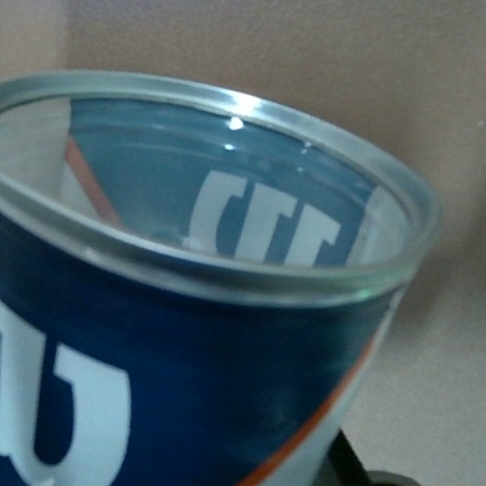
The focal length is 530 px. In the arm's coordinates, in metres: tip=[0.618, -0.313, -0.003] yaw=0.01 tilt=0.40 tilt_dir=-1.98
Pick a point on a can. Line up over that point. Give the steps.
Can: at (193, 258)
Spot straight below the gripper: (151, 424)
Error right in the image ≈ 0.021 m
Error up in the image ≈ 0.089 m
Image right, in the arm's axes = (cos(yaw), sin(yaw)) = (cos(0.01), sin(0.01)) = (1.000, 0.010)
Image up, in the arm's axes = (-sin(yaw), cos(yaw)) = (-0.010, 1.000)
Move = error right × image right + error up × image up = 0.021 × (1.000, 0.010) + 0.089 × (-0.010, 1.000) = (0.020, 0.089) m
Goal = tip + move = (0.618, -0.313) + (0.020, 0.089) = (0.638, -0.224) m
Length of the move = √(0.020² + 0.089²) = 0.091 m
Lined up already (within 0.02 m)? 0.091 ≥ 0.02, so no
